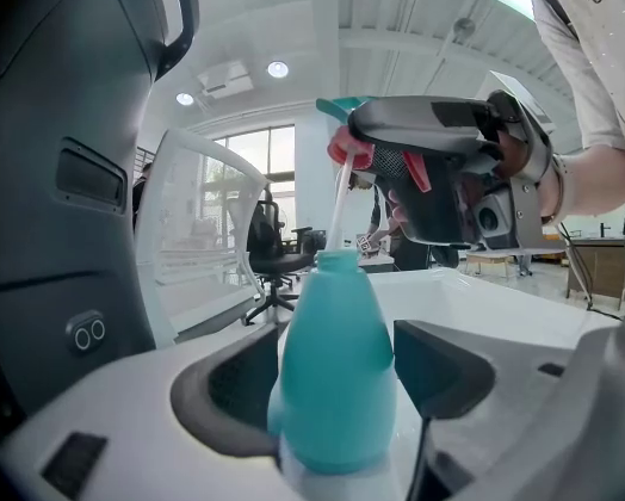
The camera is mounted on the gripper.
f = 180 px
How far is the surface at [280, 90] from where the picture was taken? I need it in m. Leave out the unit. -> 3.719
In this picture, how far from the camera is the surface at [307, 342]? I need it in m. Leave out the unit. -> 0.100
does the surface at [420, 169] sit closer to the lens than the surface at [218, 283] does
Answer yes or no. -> yes
